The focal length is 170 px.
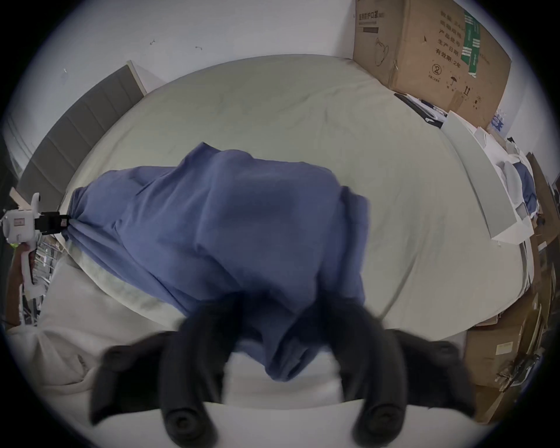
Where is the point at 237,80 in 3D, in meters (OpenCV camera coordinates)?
(-0.123, -0.422, 0.359)

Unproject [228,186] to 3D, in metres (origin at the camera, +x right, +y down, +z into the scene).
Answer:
(-0.040, -0.030, 0.124)

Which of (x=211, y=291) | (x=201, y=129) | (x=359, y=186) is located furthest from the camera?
(x=201, y=129)

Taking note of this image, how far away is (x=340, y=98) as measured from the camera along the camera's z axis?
0.255 m

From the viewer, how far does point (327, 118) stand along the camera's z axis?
21.9 centimetres

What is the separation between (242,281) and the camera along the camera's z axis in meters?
0.110

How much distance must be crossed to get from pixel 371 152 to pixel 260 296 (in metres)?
0.209

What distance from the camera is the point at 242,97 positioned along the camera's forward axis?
0.283 m

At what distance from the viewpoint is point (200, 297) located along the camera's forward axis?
4.16 inches

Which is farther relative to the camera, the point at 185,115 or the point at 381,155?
the point at 185,115

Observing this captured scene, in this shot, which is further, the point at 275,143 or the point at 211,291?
the point at 275,143

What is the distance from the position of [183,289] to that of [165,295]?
0.99 inches

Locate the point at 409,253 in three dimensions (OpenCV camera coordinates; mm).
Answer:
(123, 28, 124)

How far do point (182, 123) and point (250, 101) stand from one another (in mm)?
147

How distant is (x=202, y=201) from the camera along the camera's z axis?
4.99 inches

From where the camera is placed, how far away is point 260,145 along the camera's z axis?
0.197m

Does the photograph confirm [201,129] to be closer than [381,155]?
No

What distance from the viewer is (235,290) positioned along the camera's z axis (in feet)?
0.365

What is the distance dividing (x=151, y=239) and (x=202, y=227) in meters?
0.056

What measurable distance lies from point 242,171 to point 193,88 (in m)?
0.578

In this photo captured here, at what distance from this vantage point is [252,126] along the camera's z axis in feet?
0.719

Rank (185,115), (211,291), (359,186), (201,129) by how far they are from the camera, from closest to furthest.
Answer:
(211,291) < (359,186) < (201,129) < (185,115)
